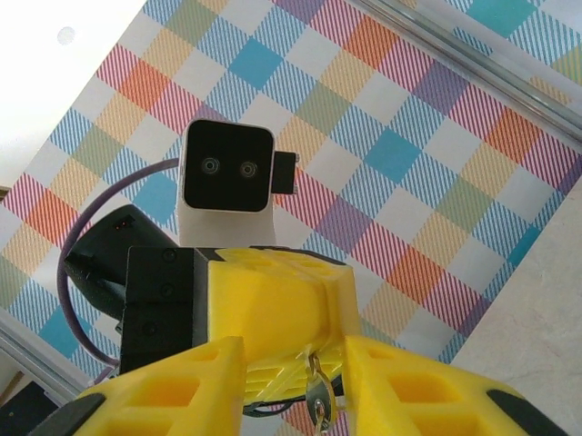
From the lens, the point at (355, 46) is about 0.753 m away.
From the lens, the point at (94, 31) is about 1.551 m away.
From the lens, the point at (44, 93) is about 1.554 m away.
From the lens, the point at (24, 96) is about 1.557 m away.
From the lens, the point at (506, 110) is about 0.729 m away.
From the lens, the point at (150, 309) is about 0.153 m away.
